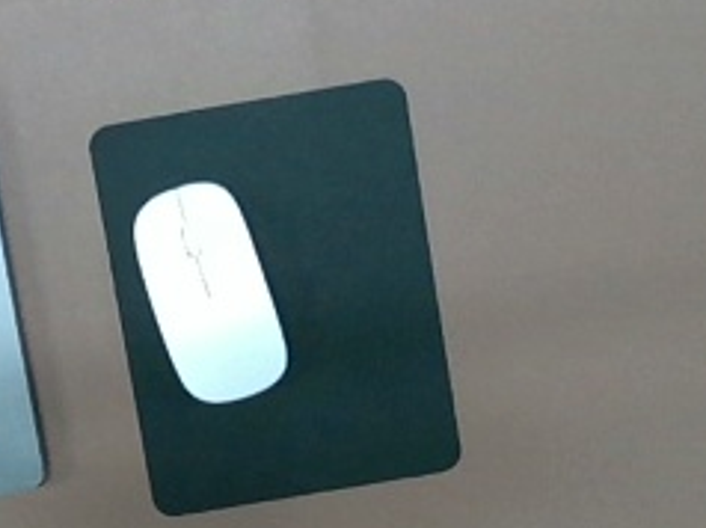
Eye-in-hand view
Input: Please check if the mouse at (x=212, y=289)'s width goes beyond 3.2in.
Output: no
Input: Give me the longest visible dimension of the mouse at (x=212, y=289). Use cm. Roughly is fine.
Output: 11cm
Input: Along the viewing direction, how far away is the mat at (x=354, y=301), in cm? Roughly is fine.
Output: 60cm
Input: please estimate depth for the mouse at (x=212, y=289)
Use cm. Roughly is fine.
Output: 59cm
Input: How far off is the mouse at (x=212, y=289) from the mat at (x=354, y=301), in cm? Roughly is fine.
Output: 7cm
